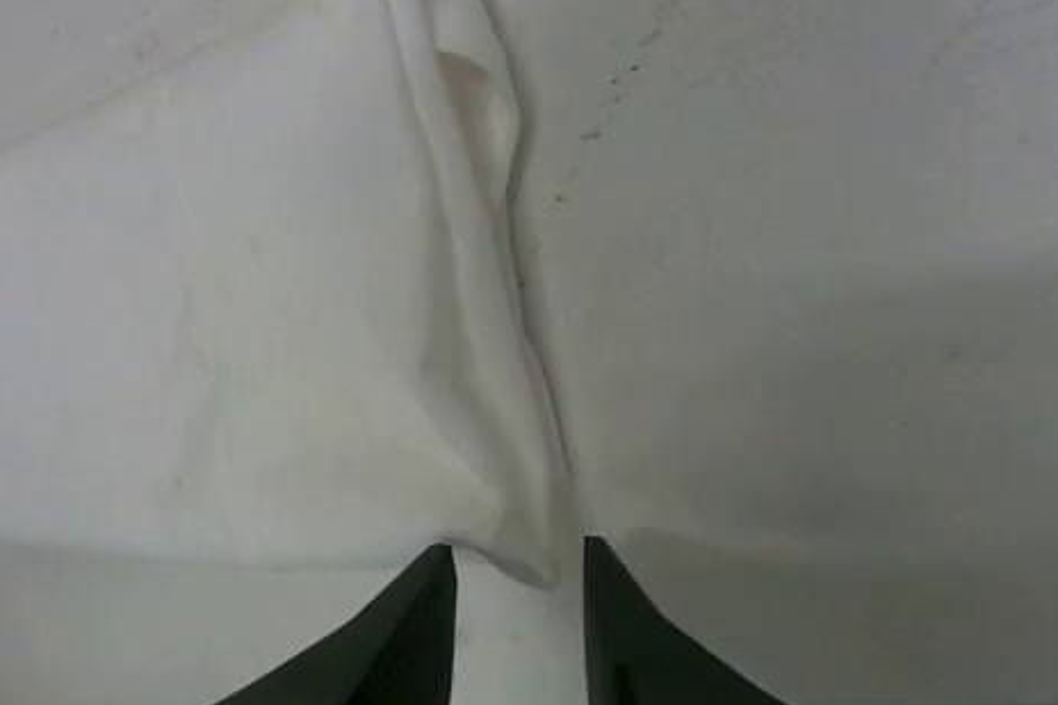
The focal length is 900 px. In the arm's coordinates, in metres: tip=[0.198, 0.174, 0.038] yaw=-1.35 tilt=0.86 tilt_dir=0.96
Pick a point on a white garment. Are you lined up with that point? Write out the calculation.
White garment: at (210, 322)
Spot straight below the gripper: (594, 521)
Offset right in the picture ≈ -0.109 m
Offset up in the picture ≈ 0.030 m
Picture right, in the arm's axes = (cos(yaw), sin(yaw)) = (cos(-1.35), sin(-1.35)) = (0.219, -0.976)
Picture up, in the arm's axes = (-sin(yaw), cos(yaw)) = (0.976, 0.219)
Move = offset right × picture right + offset up × picture up = -0.109 × (0.219, -0.976) + 0.030 × (0.976, 0.219) = (0.005, 0.113) m
Goal = tip + move = (0.198, 0.174) + (0.005, 0.113) = (0.203, 0.287) m
Distance to move = √(0.005² + 0.113²) = 0.113 m
Lined up (within 0.02 m)? 0.113 ≥ 0.02, so no
